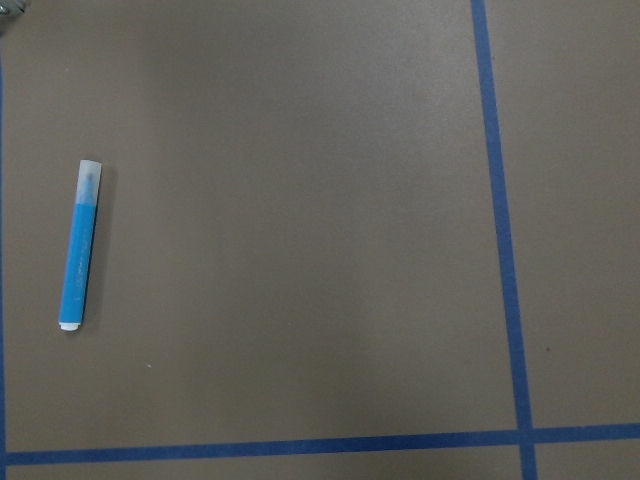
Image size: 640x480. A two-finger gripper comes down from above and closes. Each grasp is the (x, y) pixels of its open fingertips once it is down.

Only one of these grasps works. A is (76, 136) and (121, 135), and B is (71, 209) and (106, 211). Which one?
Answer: B

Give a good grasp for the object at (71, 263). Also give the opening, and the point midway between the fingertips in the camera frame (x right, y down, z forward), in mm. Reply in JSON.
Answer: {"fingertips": [[63, 243], [104, 246]], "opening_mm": 36, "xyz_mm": [-190, 5, 370]}

